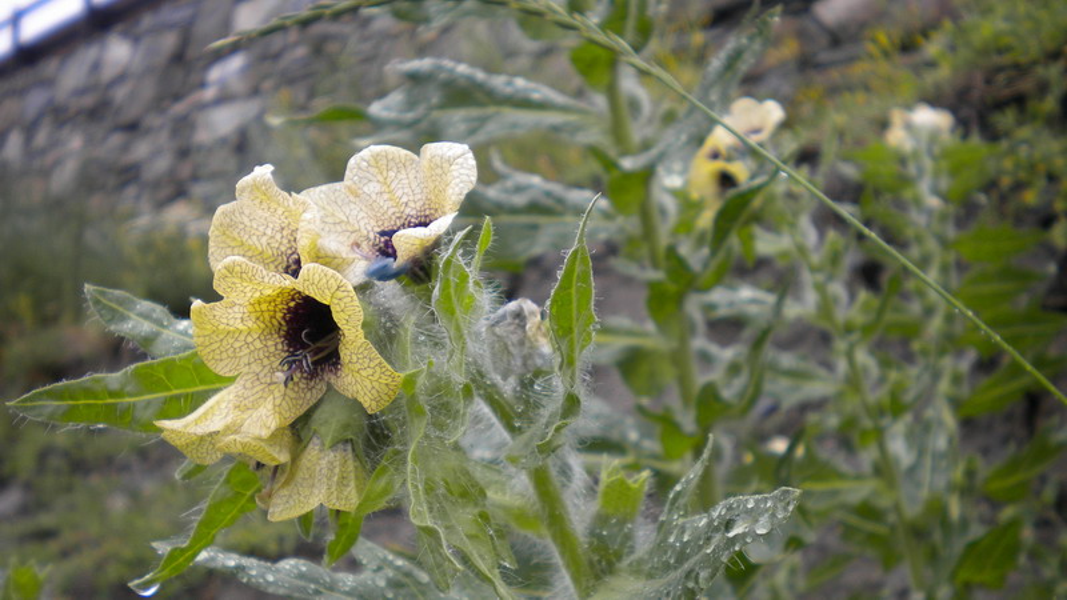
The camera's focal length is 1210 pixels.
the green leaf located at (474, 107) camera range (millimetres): 411
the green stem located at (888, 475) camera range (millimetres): 438
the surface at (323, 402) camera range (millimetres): 268
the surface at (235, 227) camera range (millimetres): 270
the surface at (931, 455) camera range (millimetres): 453
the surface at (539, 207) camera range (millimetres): 418
